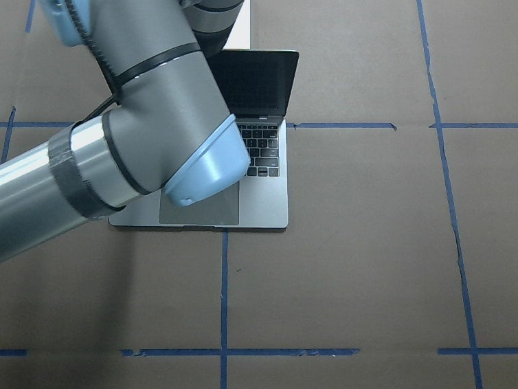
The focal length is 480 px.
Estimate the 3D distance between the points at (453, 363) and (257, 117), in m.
0.523
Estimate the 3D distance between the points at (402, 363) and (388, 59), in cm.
56.3
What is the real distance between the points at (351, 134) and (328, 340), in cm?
37.0
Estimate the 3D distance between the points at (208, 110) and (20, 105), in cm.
67.5
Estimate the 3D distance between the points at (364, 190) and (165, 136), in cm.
57.3
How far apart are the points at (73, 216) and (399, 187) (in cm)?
63.3
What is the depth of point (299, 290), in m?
0.792
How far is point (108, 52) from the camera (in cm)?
34.7
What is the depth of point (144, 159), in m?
0.363
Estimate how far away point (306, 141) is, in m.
0.886
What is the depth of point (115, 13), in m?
0.336
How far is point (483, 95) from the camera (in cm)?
92.8
